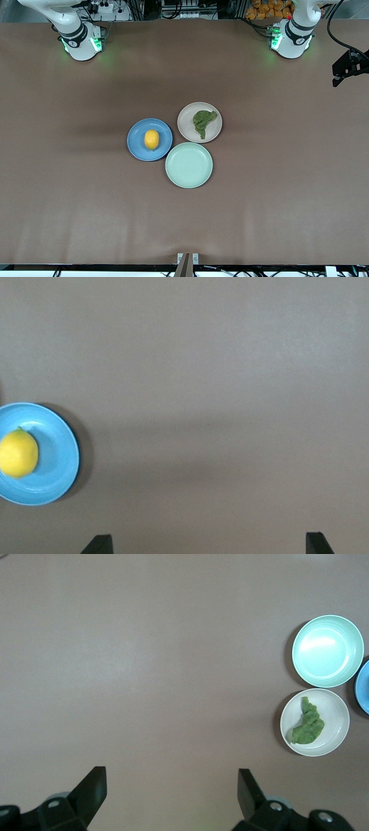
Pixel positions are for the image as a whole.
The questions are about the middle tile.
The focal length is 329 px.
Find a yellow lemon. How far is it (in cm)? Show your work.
Position in the image: (18, 453)
Opposite edges: (1, 439), (33, 471)
Apparent size = sqrt((33 - 1)**2 + (471 - 439)**2) = 45 px
True size ~ 7.8 cm
Depth = focal length * true size / apparent size = 329 * 7.8 / 45 = 57.0 cm
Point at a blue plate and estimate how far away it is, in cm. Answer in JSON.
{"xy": [58, 458], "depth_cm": 62.5}
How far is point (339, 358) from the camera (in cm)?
58.8
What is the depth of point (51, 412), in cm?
60.4
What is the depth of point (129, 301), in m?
0.59
